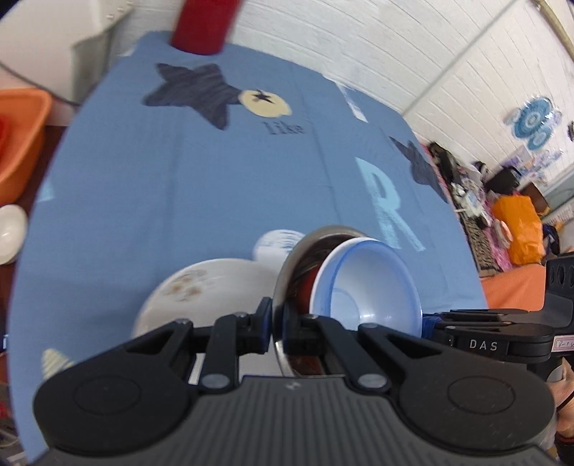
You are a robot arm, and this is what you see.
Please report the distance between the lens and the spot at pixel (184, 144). 33.9 centimetres
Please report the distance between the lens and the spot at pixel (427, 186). 64.7 centimetres
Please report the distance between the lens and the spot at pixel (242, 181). 35.7 centimetres
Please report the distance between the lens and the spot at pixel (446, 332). 16.8 centimetres
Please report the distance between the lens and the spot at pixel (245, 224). 32.8 centimetres
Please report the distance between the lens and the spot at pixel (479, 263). 81.0 centimetres
